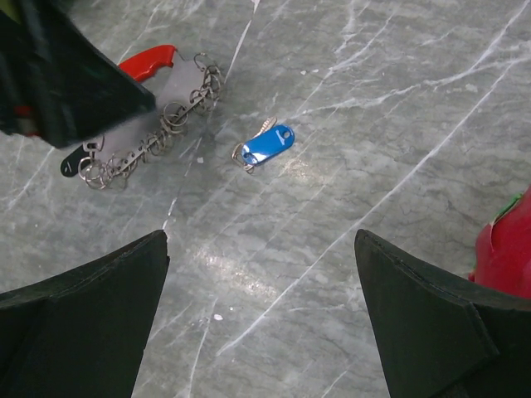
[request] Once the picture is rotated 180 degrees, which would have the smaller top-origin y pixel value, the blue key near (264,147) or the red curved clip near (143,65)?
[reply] The blue key
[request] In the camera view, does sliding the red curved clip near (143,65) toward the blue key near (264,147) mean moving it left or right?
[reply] Right
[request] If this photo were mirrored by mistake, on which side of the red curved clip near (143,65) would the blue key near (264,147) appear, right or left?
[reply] Left
